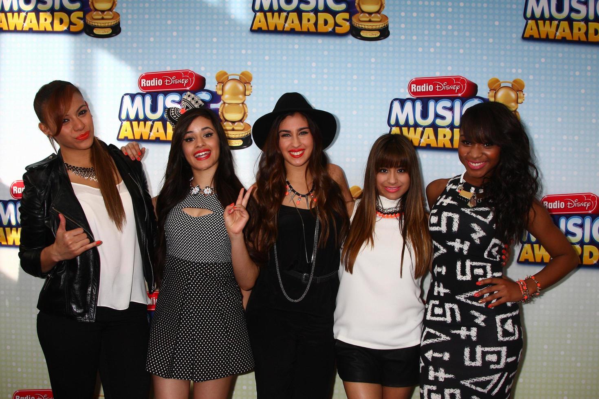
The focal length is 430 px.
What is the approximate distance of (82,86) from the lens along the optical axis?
325 centimetres

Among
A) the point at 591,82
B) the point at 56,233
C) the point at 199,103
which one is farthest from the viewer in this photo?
the point at 591,82

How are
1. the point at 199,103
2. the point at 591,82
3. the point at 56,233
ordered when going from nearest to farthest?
the point at 56,233, the point at 199,103, the point at 591,82

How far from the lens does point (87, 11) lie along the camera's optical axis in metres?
3.22

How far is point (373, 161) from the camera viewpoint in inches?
93.3

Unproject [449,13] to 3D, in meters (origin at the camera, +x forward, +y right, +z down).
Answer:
(3.11, 1.09, -1.35)

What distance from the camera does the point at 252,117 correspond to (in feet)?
10.5

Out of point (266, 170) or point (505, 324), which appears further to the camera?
point (266, 170)

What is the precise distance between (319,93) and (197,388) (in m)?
2.11

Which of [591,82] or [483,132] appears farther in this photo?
[591,82]

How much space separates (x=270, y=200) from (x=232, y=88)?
114 centimetres

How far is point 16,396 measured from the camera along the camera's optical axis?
11.0 ft

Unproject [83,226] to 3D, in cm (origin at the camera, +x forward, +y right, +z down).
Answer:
(215, -108, 13)

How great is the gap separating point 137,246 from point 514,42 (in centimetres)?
292

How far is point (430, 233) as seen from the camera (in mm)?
2305

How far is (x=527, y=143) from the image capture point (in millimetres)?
2205

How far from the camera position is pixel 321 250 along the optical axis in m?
2.42

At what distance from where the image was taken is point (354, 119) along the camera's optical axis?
10.4ft

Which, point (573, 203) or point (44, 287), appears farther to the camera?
point (573, 203)

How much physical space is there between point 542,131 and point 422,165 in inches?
35.5

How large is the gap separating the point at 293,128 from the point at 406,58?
121 centimetres

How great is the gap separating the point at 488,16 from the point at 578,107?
935 mm

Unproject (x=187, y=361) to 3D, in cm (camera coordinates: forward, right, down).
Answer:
(215, -56, 81)
